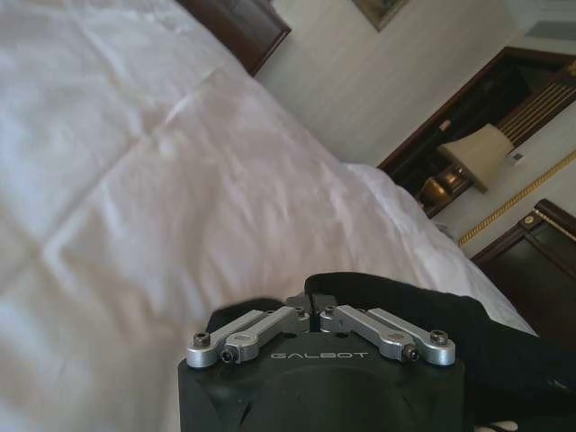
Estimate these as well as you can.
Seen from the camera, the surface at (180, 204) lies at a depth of 0.34 m.
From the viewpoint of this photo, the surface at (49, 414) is 0.15 m away.
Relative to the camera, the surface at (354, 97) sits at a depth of 3.26 m.
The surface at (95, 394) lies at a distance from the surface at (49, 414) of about 0.02 m.
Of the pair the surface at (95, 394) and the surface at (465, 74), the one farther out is the surface at (465, 74).
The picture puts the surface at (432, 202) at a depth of 2.37 m.
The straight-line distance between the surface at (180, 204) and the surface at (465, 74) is 3.62 m.
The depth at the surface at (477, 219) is 2.27 m.
